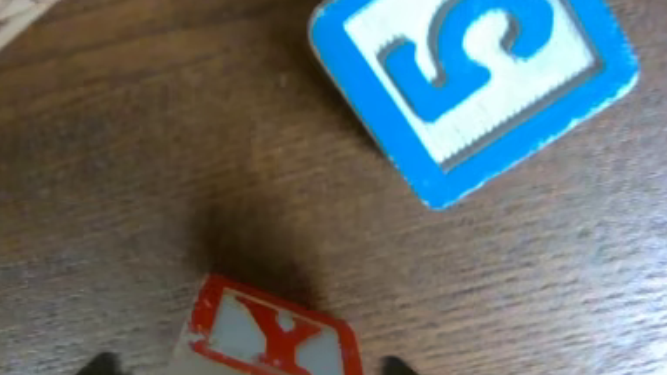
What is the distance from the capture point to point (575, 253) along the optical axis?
0.111 metres

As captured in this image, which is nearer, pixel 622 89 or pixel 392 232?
pixel 622 89

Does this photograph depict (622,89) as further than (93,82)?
No

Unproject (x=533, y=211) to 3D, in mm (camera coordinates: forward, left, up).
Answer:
(109, -36, -4)

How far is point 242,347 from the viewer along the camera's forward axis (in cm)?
8.6

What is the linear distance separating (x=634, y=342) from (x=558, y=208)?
0.031 m

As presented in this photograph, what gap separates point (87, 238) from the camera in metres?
0.106

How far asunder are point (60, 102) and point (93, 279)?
0.118ft

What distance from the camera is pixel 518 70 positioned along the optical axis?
7.3cm

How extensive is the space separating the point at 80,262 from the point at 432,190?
0.237 ft

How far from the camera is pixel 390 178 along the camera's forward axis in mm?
107

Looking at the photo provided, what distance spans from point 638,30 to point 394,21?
55 millimetres

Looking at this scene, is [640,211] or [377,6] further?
[640,211]

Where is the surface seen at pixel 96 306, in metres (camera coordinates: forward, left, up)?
(0.110, 0.048, -0.024)

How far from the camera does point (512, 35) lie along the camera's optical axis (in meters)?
0.072

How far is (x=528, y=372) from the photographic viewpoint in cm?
11.6

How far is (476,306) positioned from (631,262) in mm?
28

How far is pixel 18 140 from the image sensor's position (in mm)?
101

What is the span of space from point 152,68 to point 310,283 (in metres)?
0.050

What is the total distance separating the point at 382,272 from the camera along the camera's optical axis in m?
0.111

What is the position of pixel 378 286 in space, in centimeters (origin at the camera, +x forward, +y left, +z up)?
(11.1, -0.8, -1.9)
